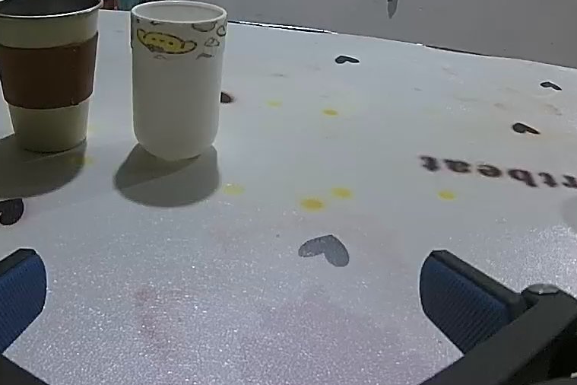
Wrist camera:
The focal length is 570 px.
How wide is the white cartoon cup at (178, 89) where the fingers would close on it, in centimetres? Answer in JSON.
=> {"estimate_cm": 5.7}
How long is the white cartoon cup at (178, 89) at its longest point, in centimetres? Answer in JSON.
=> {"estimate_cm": 10.7}
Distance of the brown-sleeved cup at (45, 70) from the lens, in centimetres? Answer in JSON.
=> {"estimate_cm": 34.7}
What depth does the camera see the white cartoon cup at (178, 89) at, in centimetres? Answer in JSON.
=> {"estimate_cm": 35.1}
